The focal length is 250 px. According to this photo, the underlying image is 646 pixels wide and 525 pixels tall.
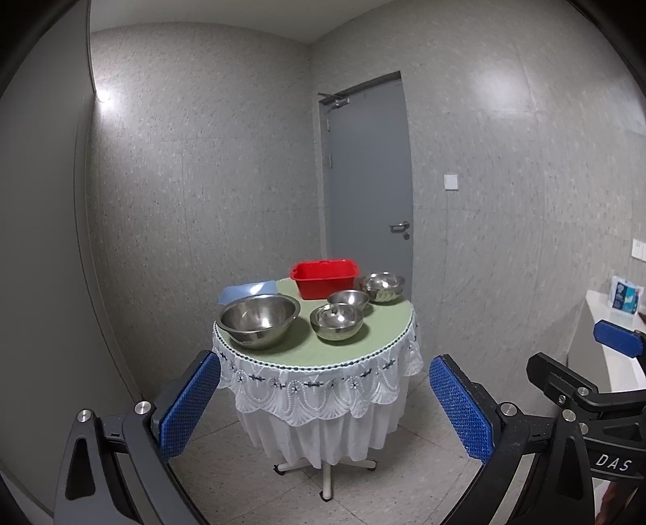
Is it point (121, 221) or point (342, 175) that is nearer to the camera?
point (121, 221)

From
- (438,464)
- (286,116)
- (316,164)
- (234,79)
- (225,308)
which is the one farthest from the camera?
(316,164)

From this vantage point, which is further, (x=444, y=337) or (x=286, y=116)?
(x=286, y=116)

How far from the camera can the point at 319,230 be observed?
222.6 centimetres

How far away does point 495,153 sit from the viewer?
101.0 centimetres

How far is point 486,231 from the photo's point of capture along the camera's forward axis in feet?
3.887

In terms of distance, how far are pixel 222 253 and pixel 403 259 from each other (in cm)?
128.5

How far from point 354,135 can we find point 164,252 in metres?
1.654

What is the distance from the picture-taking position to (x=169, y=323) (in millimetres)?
1470

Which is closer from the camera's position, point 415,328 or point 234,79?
point 415,328

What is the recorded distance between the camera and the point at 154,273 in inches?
53.13

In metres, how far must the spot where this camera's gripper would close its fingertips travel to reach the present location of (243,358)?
0.447

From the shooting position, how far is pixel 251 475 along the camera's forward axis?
0.945 meters

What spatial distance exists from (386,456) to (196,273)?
1628 millimetres

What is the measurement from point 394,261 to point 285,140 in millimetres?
1308

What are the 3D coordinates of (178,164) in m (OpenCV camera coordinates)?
(-0.952, -0.747, 1.319)

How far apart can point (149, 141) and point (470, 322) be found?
2353 mm

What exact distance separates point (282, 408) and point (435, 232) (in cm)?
135.5

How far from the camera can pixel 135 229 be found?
1214 mm

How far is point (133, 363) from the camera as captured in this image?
4.281 ft

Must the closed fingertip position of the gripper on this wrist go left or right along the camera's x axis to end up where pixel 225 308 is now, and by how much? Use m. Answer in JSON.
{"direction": "left", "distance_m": 0.250}

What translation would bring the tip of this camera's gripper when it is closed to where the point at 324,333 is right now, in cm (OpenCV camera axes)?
(0.0, 8.7, 41.5)

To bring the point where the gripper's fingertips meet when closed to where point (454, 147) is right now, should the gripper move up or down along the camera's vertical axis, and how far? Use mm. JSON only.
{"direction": "up", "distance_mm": 808}

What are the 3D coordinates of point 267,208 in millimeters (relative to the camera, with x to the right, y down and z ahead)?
(-431, -535, 1847)

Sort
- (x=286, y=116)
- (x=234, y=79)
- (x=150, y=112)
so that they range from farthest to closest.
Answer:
(x=286, y=116) > (x=234, y=79) > (x=150, y=112)

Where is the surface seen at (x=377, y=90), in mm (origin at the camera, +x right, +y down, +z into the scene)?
(405, -1429, 1477)

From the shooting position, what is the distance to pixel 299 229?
6.818 ft
